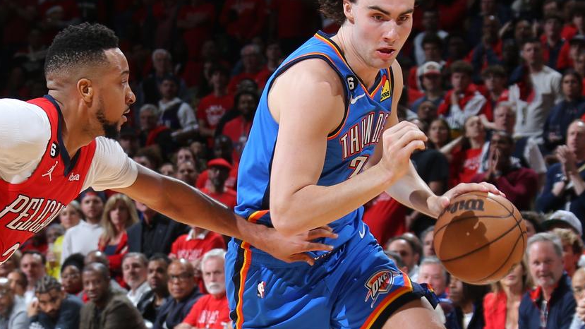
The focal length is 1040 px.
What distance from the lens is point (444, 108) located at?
11.5 m

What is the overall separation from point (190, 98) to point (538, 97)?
561cm

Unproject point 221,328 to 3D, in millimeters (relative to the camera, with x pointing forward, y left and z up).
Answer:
(8201, 555, -1293)

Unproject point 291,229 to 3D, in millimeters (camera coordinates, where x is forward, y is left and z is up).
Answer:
(3596, 5, -226)

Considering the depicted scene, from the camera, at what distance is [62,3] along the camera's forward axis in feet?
55.4

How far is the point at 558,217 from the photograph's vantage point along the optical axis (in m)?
7.66

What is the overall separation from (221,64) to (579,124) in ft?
21.6

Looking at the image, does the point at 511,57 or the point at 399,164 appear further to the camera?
the point at 511,57

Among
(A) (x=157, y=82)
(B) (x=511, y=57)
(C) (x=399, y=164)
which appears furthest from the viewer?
(A) (x=157, y=82)

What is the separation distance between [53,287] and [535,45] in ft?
18.4

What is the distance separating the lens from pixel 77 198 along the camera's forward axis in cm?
1261

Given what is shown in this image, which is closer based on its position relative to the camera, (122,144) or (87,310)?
(87,310)

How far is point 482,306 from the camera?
720cm

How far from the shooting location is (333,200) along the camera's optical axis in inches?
136

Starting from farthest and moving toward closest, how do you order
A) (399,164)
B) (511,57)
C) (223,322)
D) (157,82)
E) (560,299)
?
(157,82) > (511,57) > (223,322) > (560,299) > (399,164)

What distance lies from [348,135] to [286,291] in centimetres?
65

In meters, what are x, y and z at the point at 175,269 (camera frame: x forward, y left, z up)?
(8.74, 0.98, -0.88)

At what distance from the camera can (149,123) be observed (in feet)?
44.3

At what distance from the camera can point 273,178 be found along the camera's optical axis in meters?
3.60

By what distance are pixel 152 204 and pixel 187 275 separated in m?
4.45

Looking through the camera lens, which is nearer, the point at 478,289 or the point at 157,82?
the point at 478,289

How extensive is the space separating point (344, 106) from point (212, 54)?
1133 cm

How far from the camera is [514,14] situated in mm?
13205
